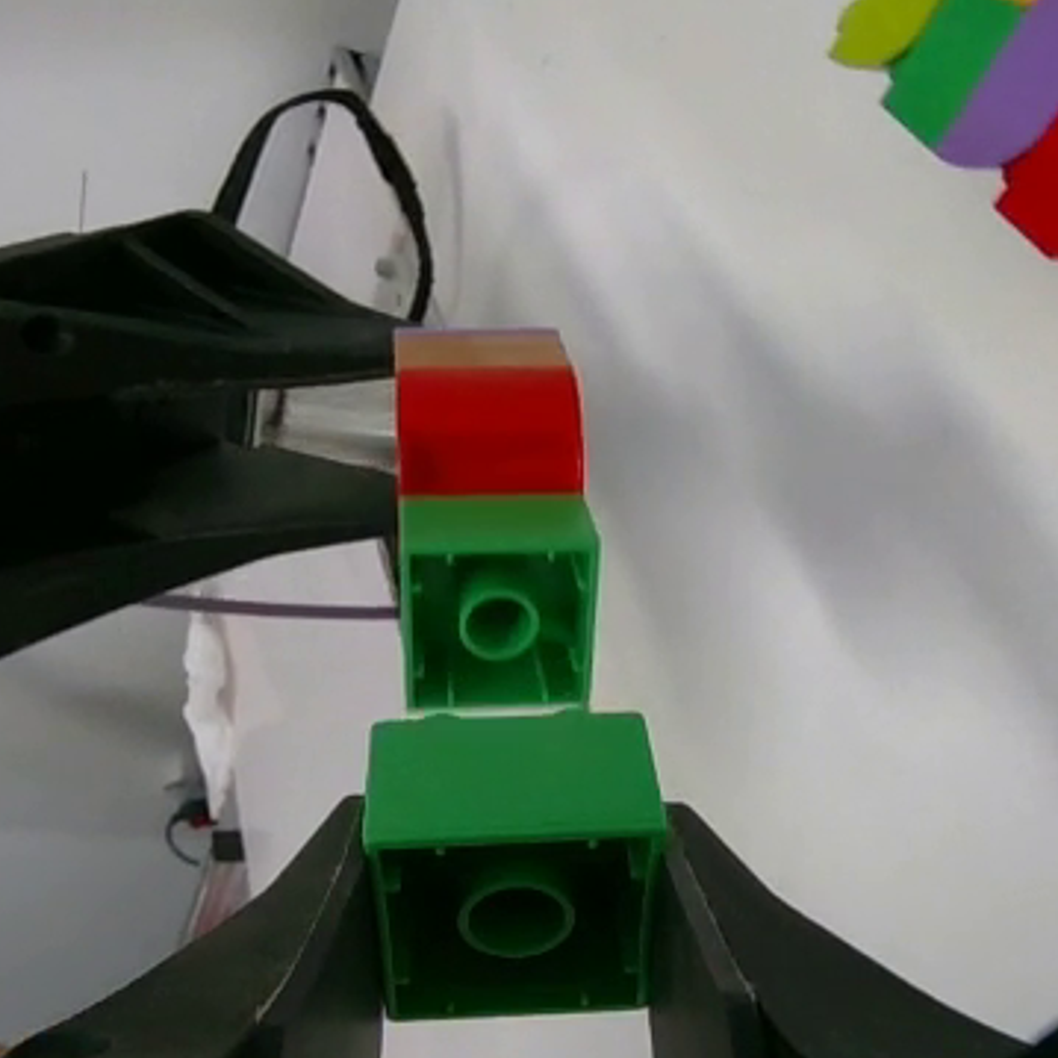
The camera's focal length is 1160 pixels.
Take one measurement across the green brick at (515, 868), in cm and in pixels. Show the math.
Real size ≈ 3.6 cm
Endpoints: (509, 717), (521, 1011)
Size in pixels = √((521 - 509)² + (1011 - 717)²) = 294 px
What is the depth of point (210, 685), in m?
1.025
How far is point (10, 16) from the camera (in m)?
0.744
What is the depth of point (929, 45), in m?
0.245
